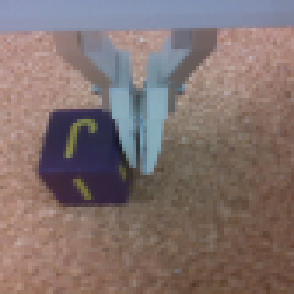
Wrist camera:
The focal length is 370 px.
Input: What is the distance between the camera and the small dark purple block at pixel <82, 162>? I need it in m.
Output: 0.163 m
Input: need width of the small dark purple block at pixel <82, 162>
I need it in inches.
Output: 1.4 in
